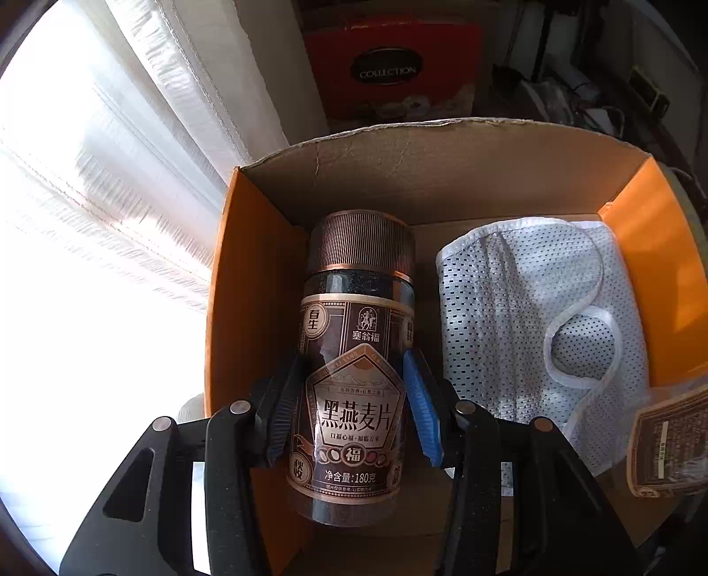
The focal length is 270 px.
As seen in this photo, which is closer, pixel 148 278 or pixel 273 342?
pixel 273 342

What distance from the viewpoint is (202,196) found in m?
0.186

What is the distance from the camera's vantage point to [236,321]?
11.3cm

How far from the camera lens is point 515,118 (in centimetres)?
46.0

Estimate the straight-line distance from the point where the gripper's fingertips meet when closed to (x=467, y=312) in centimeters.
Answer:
7.3

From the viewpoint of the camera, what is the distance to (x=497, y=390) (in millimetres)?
134

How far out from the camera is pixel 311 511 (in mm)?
90

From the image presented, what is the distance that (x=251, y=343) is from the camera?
4.73 inches

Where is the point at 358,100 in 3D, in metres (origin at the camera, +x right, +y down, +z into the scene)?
(0.011, -0.310, 0.383)

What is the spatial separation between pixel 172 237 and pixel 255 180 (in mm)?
74

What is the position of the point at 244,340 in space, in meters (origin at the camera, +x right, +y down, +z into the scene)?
(-0.049, 0.025, 0.117)

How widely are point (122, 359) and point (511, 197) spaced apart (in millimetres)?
374

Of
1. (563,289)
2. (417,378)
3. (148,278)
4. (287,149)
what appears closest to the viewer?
(417,378)

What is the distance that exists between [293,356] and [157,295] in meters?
0.179

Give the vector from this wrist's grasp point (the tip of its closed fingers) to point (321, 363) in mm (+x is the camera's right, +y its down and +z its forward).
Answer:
(-12, -3, -23)

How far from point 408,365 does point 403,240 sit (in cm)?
5.8

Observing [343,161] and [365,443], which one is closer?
[365,443]

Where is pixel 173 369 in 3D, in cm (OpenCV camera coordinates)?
(-20.8, 9.8, 25.7)

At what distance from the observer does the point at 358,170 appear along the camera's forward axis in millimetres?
142

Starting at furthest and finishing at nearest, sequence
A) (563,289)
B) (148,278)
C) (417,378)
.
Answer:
(148,278) → (563,289) → (417,378)

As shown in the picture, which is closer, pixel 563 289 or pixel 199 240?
pixel 563 289

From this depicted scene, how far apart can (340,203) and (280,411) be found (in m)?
0.125

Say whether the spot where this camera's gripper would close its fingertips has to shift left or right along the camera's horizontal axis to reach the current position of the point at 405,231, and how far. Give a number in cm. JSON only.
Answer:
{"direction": "right", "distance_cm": 2.6}

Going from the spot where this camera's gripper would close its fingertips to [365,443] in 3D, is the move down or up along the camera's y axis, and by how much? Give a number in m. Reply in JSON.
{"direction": "down", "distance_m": 0.030}

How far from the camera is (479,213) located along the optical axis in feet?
0.595

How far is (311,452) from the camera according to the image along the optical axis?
99 millimetres

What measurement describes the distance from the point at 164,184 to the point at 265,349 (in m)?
0.123
